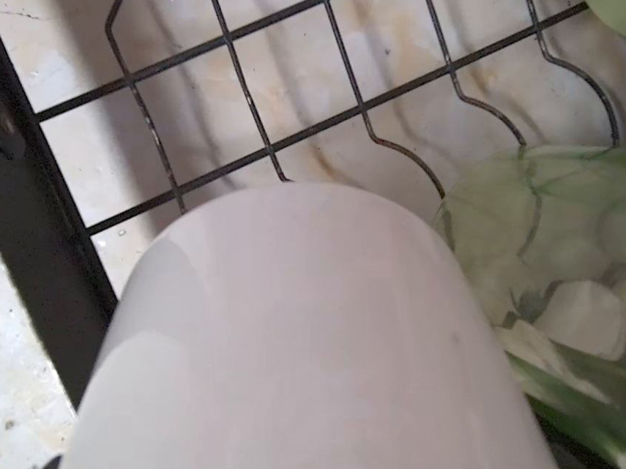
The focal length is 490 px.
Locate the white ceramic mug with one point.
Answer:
(300, 394)

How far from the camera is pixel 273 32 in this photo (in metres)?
0.172

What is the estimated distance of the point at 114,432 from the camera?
6.9 cm

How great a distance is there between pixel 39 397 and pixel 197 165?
0.106 meters

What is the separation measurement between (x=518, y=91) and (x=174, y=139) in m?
0.132

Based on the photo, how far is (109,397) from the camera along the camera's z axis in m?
0.074

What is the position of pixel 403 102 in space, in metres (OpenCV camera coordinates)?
(0.033, -0.046, 0.182)

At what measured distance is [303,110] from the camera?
0.178 meters

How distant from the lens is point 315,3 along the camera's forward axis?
0.562 ft

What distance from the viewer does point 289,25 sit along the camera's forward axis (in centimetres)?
17.2

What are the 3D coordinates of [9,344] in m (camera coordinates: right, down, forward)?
(-0.117, 0.039, 0.187)

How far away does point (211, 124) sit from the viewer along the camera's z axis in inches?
6.92

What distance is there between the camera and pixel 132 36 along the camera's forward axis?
0.556 feet

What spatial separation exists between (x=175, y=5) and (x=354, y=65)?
66mm
